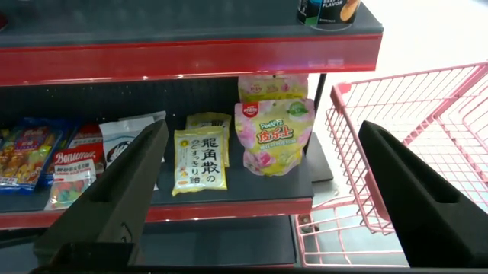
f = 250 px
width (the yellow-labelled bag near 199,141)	12.5 cm.
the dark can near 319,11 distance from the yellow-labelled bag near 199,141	46.6 cm.
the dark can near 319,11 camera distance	25.8 cm.
